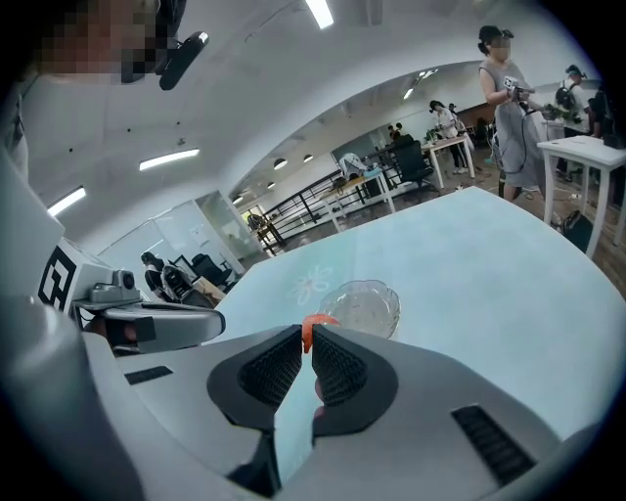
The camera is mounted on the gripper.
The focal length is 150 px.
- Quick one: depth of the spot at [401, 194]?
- 2.41 m
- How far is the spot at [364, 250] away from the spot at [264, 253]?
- 3.79 m
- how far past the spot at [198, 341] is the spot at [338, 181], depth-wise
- 1.96 m
